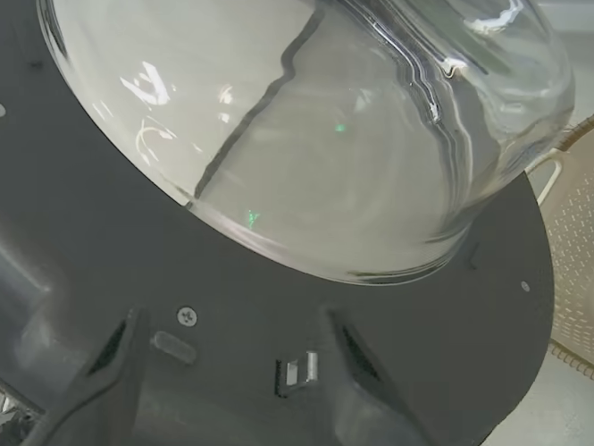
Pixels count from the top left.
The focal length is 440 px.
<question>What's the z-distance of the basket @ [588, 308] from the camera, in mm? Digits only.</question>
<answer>533</answer>
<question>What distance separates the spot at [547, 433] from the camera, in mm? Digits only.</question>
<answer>527</answer>
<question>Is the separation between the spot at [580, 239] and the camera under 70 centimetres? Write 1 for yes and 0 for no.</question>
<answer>1</answer>
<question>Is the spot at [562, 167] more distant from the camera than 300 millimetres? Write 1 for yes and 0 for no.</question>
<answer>1</answer>
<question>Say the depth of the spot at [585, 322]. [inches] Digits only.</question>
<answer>20.6</answer>
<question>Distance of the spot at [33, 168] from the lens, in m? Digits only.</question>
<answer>0.138</answer>
